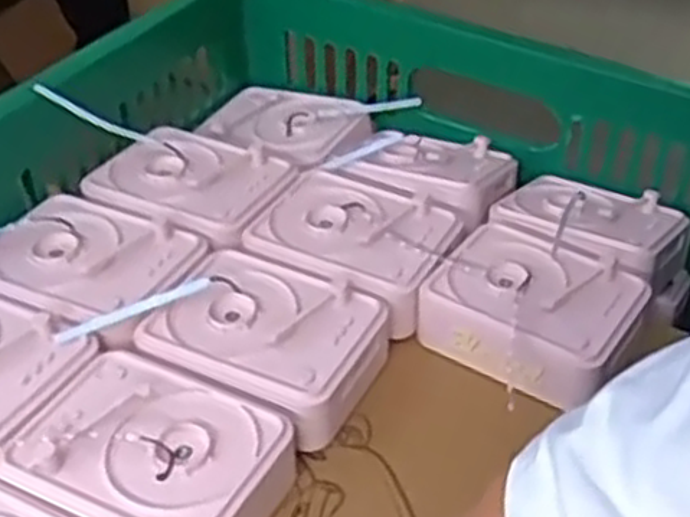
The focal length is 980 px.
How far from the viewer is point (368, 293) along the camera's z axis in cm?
60.8

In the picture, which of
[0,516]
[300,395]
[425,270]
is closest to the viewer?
[0,516]

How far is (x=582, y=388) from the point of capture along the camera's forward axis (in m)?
0.56

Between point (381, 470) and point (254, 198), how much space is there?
21.5 cm

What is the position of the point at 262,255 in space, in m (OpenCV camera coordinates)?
(-0.051, -0.002, 0.637)

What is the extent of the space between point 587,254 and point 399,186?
0.15m

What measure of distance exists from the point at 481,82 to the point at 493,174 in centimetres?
7.2

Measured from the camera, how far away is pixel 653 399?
286 millimetres

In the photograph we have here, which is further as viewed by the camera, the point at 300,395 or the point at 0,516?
the point at 300,395

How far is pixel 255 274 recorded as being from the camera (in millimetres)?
621

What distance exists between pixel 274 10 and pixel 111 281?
295 millimetres

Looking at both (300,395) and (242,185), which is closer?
(300,395)

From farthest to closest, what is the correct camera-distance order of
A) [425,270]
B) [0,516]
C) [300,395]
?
[425,270]
[300,395]
[0,516]

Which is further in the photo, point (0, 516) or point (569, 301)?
point (569, 301)

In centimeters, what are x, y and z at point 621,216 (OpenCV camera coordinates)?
(19.3, -2.9, 66.9)

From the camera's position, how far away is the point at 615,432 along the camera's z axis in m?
0.29

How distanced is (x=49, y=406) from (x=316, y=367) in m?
0.14

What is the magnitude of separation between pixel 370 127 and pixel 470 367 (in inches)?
9.88

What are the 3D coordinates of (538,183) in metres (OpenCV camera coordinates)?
(0.146, -0.057, 0.731)

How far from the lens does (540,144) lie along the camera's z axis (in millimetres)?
748

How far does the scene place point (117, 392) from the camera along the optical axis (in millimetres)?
545

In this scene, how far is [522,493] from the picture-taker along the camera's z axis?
30.4 centimetres

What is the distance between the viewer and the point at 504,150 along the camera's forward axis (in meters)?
0.77
